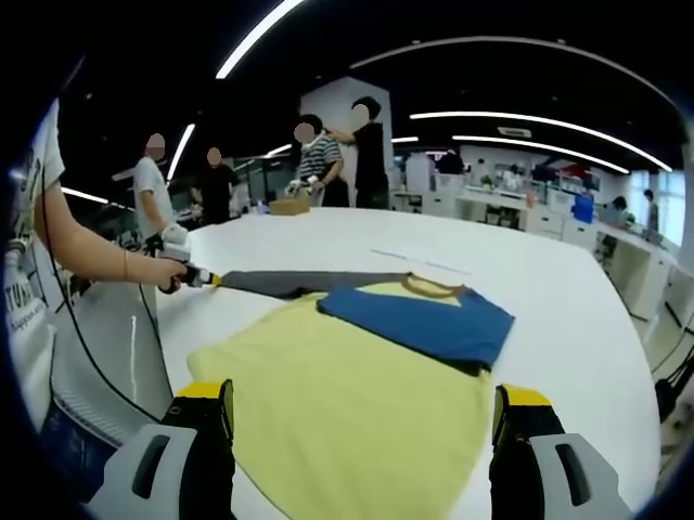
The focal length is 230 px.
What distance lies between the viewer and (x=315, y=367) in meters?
0.264

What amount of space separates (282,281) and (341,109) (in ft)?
9.682

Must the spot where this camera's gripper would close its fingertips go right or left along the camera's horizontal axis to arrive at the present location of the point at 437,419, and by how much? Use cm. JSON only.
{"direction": "right", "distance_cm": 6.6}

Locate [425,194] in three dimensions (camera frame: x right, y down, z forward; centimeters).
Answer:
(73.6, -92.3, 232.6)

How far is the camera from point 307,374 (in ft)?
0.833

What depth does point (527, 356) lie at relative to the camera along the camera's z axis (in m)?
0.237

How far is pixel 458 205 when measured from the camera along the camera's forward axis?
7.420 ft

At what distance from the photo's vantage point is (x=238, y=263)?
62.5 centimetres

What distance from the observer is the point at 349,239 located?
75.7cm

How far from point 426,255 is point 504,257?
23.7 centimetres

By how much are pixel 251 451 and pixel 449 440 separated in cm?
18.6

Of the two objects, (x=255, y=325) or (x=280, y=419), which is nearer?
(x=280, y=419)

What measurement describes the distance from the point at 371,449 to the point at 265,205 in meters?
1.735

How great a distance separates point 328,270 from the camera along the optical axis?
0.536 metres

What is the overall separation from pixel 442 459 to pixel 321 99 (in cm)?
363.2

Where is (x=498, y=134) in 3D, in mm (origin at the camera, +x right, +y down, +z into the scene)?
(3576, -3685, 4225)

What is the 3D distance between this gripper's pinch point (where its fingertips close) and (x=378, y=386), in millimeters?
124

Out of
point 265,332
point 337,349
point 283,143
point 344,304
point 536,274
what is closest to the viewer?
point 337,349

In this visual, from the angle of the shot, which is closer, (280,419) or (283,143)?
(280,419)

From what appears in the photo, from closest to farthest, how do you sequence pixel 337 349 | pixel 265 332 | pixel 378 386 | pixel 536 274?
pixel 378 386
pixel 337 349
pixel 265 332
pixel 536 274

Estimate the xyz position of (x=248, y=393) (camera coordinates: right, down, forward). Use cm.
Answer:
(-12.7, 13.3, 22.2)

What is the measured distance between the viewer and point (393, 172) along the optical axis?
259.4 centimetres

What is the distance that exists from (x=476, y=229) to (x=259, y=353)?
35.24 inches

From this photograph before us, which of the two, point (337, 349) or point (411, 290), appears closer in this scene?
point (337, 349)

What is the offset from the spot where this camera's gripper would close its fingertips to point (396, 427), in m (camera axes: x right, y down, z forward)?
(0.025, 0.086, 0.056)

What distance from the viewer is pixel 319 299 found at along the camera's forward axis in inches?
15.82

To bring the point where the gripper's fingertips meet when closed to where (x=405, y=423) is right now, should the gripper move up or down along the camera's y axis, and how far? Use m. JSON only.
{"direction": "down", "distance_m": 0.084}
